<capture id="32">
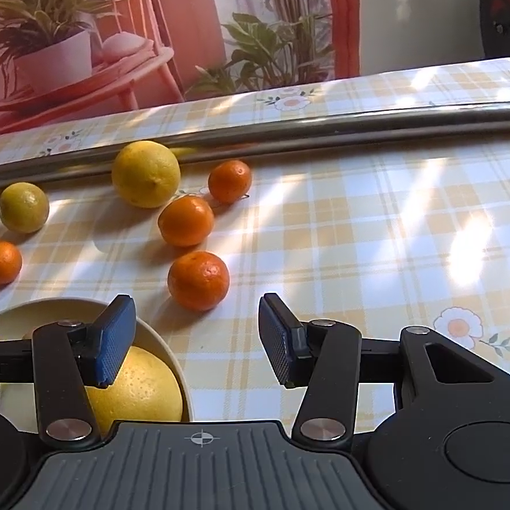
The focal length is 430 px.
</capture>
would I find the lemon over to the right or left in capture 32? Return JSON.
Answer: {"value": "left"}
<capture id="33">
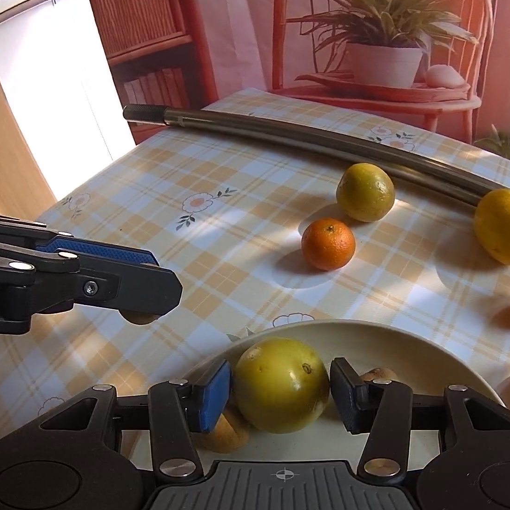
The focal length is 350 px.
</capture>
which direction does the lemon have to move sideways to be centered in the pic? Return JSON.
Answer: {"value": "left"}
